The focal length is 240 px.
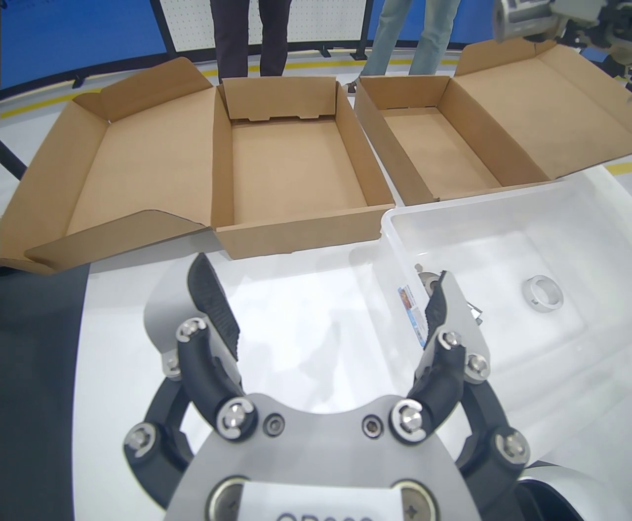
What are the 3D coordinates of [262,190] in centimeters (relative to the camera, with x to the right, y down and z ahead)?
(-8.0, -11.2, 36.9)

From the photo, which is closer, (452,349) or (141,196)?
(452,349)

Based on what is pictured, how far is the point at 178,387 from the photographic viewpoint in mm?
82

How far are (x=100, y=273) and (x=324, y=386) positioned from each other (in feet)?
1.058

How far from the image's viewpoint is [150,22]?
1.191 meters

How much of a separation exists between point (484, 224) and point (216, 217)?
0.350m

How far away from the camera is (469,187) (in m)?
0.398

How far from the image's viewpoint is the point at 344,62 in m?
1.704

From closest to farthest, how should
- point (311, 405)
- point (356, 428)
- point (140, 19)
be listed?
point (356, 428), point (311, 405), point (140, 19)

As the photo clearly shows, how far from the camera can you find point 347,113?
39.8 centimetres

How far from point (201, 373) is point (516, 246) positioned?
0.438 meters

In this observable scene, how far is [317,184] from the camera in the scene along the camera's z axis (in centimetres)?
38.2

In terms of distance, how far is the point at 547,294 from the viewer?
0.309 meters

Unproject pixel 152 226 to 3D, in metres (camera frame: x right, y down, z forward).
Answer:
(-0.163, -0.036, 0.233)

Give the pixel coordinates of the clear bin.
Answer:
(494, 206)

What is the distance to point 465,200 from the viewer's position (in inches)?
10.39

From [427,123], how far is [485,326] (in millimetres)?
420

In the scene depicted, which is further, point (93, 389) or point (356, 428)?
point (93, 389)
